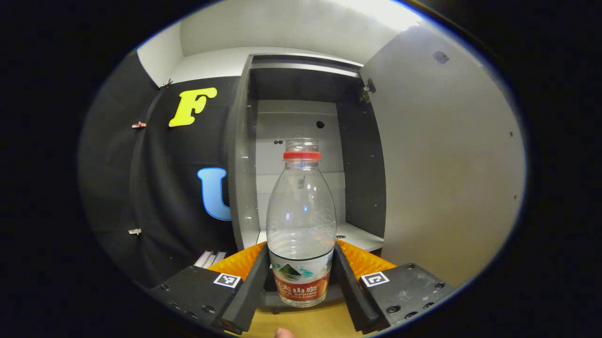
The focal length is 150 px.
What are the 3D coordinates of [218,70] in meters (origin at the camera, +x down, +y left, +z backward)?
(-0.814, 0.574, -0.721)

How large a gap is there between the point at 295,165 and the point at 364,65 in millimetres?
476

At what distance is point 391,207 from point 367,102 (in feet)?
1.121

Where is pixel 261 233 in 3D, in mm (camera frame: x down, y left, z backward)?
(248, 132, -473)

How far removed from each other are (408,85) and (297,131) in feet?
1.430

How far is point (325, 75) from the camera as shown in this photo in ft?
1.198

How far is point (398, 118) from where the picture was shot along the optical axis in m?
0.269

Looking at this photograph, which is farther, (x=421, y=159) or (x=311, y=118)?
(x=311, y=118)

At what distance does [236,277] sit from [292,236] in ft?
0.177

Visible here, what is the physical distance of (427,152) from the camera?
20.6 centimetres

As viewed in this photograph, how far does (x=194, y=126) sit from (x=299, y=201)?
0.826 metres

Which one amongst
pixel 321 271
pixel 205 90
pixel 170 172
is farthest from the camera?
pixel 205 90

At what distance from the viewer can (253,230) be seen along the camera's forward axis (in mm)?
375

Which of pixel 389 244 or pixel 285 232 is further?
pixel 389 244

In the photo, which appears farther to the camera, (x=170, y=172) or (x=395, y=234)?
(x=170, y=172)

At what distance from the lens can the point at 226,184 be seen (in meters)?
0.645

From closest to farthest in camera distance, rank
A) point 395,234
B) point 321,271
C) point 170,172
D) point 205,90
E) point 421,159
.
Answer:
point 321,271 < point 421,159 < point 395,234 < point 170,172 < point 205,90

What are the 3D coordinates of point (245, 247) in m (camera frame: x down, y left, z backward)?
(0.172, 0.108, -0.250)

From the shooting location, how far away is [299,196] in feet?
0.352

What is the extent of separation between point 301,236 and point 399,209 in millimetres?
292

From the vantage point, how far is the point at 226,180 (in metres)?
0.648

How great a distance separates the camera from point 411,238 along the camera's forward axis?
0.227 meters

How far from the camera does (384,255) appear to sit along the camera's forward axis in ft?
0.964
